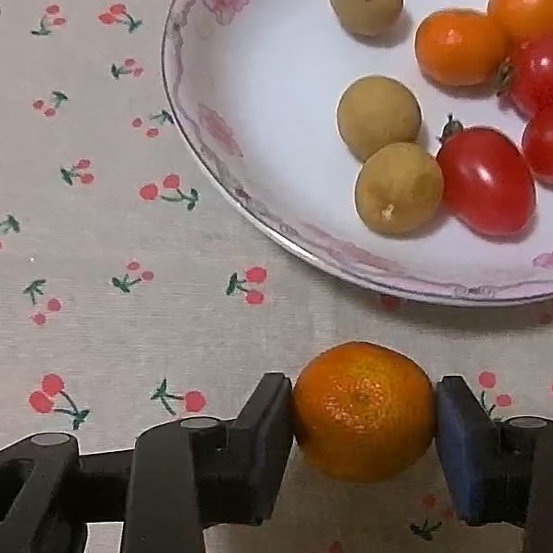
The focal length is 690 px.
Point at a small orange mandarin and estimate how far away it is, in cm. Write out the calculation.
Position in the image: (363, 410)
Endpoints: (364, 342), (364, 483)
Span in the image = 483 − 342 = 141 px
Actual span ≈ 3.1 cm
Distance from the camera = focal length × actual span ÷ span in the image = 690 × 3.1 ÷ 141 = 15.2 cm
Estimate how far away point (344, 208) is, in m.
0.216
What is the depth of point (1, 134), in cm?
21.7
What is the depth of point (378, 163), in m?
0.200
